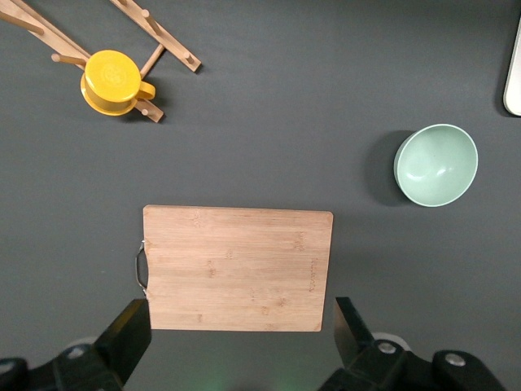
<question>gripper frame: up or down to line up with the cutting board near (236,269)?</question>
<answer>The gripper should go down.</answer>
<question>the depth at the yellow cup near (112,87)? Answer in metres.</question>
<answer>That's 0.407 m.</answer>
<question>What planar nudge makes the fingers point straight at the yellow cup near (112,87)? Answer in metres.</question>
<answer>Translate 0.185 m left and 0.185 m up.</answer>
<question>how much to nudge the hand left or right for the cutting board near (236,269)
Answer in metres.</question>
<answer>0.038 m left, more or less.</answer>
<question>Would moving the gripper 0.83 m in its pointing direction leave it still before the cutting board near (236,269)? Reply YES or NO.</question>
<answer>NO</answer>
